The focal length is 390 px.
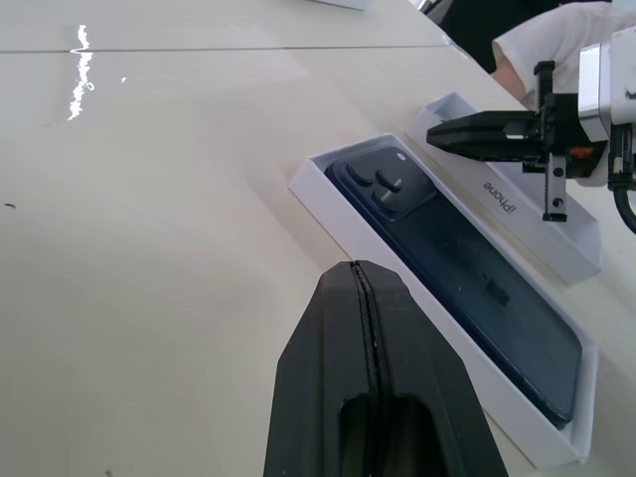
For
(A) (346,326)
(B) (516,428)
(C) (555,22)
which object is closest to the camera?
(A) (346,326)

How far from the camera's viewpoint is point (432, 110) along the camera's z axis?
324 mm

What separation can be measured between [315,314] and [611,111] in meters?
0.22

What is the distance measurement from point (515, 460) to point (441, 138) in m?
0.21

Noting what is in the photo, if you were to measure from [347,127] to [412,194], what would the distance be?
3.88 inches

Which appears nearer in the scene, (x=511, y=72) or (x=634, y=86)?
(x=634, y=86)

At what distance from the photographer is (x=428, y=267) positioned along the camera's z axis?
18.2 cm

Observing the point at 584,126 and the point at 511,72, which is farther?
the point at 511,72

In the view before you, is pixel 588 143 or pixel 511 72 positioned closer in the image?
pixel 588 143

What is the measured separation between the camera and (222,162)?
0.20 meters

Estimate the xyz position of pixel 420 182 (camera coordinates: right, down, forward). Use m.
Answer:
(0.058, -0.033, 0.222)

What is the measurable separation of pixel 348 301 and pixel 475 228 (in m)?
0.18

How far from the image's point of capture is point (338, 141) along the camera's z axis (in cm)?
26.6

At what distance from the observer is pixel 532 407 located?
0.16m

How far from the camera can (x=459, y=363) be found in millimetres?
66

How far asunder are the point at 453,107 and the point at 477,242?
0.18 meters

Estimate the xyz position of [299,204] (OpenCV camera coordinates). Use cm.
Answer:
(-1.0, -1.9, 20.7)

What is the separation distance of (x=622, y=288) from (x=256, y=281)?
1.193ft

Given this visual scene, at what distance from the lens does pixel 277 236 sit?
7.30 inches

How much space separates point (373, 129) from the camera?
11.92 inches

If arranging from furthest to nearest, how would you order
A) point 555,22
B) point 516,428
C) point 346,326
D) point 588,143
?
point 555,22
point 588,143
point 516,428
point 346,326

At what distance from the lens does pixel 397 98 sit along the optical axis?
0.36m

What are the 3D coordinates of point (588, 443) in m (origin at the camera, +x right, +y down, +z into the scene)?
(0.113, 0.085, 0.162)
